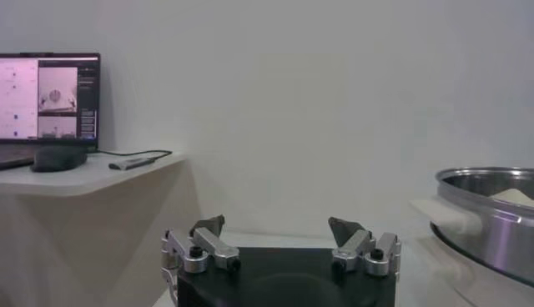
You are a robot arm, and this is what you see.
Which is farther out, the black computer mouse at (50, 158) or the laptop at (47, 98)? laptop
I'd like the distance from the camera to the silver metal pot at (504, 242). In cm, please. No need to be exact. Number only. 27
